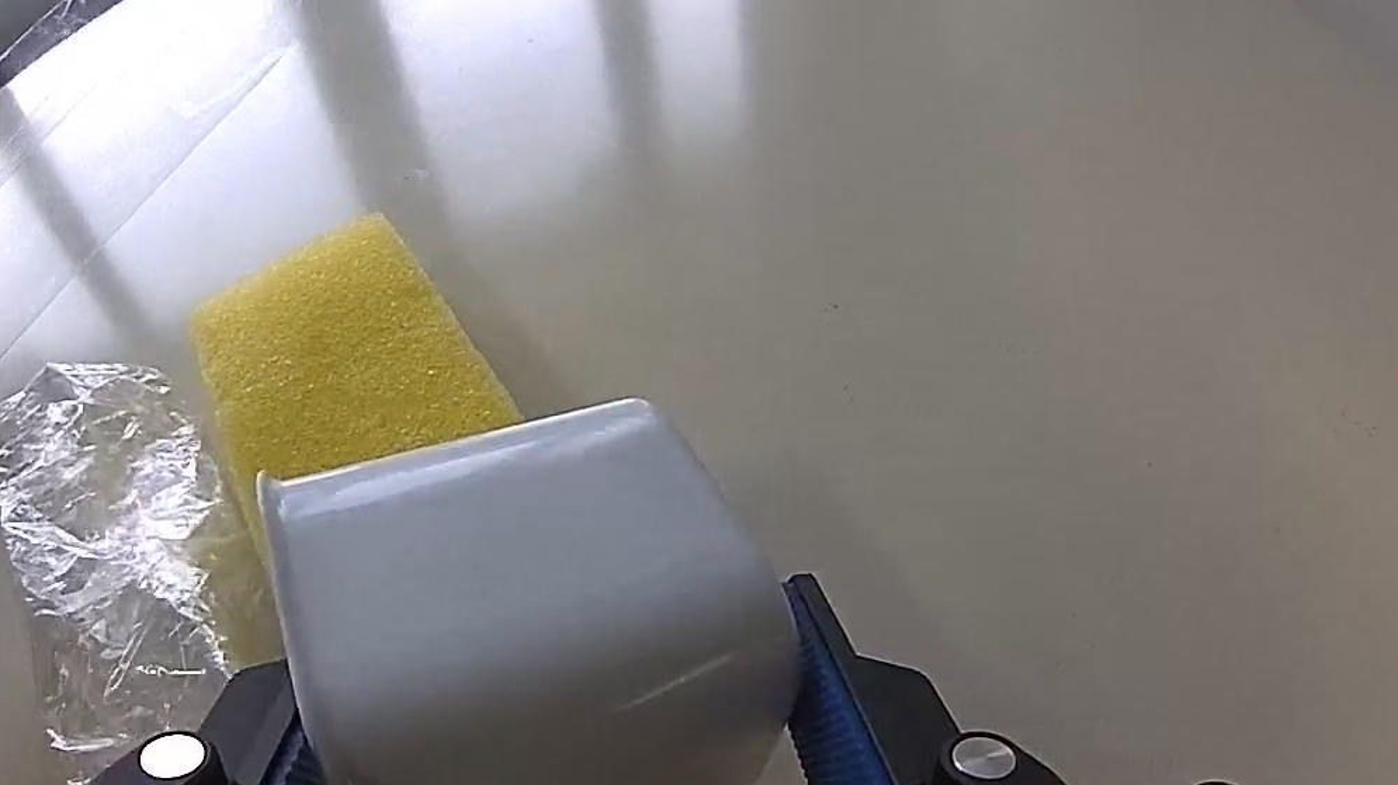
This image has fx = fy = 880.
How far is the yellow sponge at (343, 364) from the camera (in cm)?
18.6
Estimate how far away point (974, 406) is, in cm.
17.6
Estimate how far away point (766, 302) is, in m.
0.205
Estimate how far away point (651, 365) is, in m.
0.198
